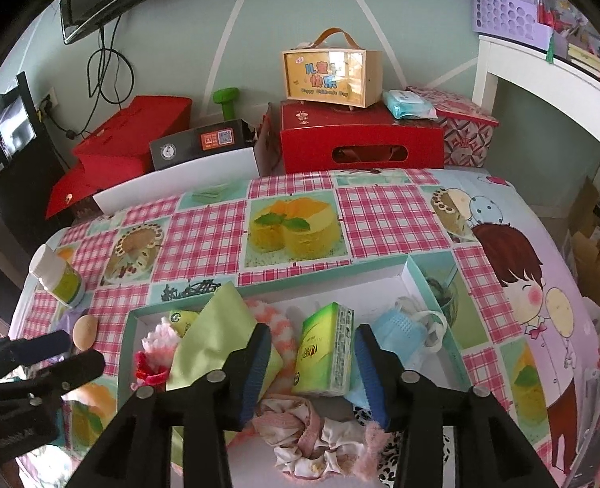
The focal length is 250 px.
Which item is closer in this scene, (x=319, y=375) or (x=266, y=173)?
(x=319, y=375)

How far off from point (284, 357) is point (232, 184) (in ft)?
0.94

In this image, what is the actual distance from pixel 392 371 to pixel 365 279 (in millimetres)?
162

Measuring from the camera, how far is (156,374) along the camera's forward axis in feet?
0.53

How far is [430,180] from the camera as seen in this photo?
1.128 feet

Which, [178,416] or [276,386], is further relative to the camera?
[276,386]

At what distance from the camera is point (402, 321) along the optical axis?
173 millimetres

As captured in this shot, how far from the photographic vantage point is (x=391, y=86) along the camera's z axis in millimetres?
557

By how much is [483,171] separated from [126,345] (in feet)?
2.63

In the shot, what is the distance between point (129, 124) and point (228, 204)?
0.40 m

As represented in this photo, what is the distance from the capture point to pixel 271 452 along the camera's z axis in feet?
0.45

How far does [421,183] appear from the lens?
34.0 cm

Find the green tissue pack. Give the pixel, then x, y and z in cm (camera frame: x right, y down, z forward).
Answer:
(326, 351), at (1.7, 7.1, 15.0)

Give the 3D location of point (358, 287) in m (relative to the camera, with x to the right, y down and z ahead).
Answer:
(0.056, 0.042, 0.232)

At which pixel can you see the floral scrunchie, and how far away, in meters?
(310,440), 0.124 meters

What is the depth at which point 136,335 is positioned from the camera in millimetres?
204

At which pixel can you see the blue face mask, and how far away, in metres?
(406, 331), 0.166 metres

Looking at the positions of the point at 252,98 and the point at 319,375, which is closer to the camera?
the point at 319,375

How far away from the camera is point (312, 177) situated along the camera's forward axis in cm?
36.6

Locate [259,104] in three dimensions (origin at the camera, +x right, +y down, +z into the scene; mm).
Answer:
(-114, -394, 605)
